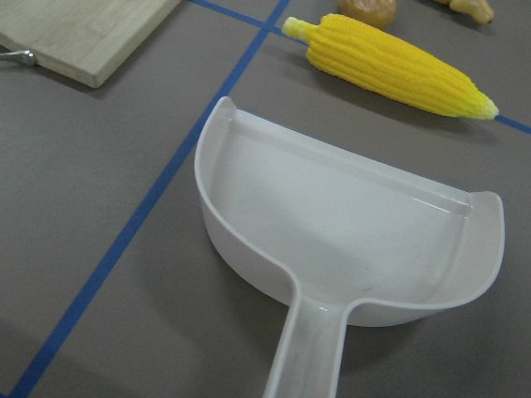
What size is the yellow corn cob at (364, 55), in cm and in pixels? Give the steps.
Physical span ≈ 21.0 cm
Endpoints: (285, 22), (497, 112)
Apparent span = √((497 − 285)² + (112 − 22)²) = 230 px
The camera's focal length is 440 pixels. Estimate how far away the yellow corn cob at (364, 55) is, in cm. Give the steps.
Distance = focal length × physical span ÷ apparent span = 440 × 21.0 ÷ 230 = 40.2 cm
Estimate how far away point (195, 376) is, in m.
0.272
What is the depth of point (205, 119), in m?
0.379
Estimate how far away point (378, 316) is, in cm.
27.5
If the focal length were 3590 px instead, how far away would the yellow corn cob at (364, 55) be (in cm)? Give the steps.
Distance = focal length × physical span ÷ apparent span = 3590 × 21.0 ÷ 230 = 327.8 cm
